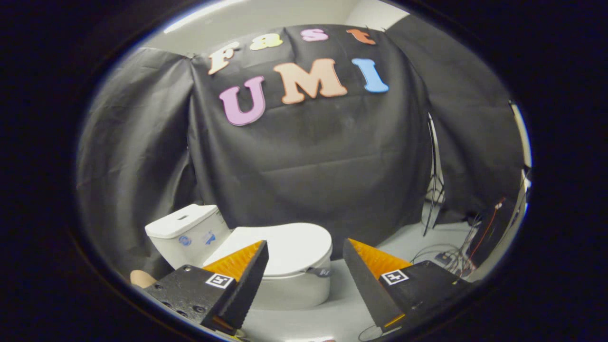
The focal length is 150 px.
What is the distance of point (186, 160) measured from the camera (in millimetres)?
611

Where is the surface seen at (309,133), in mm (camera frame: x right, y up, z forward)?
(7, 217, 682)

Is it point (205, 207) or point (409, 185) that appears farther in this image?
point (409, 185)

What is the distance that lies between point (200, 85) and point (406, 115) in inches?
49.20

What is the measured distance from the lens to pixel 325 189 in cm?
72.5

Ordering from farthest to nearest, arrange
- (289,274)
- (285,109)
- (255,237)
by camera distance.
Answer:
(285,109)
(255,237)
(289,274)

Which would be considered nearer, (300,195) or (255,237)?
(255,237)

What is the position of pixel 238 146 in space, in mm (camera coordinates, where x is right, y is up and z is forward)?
(-337, 155, 675)

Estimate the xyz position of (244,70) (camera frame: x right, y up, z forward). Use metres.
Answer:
(-0.361, 0.674, 0.599)

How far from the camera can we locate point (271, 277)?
0.901ft

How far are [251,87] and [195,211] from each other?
28.56 inches

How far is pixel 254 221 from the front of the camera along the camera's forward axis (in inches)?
29.31

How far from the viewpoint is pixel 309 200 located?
2.403ft

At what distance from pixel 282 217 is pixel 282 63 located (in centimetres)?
94.9

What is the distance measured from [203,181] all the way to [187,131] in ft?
1.11

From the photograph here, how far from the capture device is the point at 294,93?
0.65 metres

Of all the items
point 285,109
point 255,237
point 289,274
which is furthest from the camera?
point 285,109

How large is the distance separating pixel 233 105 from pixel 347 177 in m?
0.72

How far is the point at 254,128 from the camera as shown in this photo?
667 millimetres

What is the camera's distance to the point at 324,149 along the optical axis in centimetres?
69.3

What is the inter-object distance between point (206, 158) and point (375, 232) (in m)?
1.06

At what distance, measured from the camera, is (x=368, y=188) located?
2.407ft
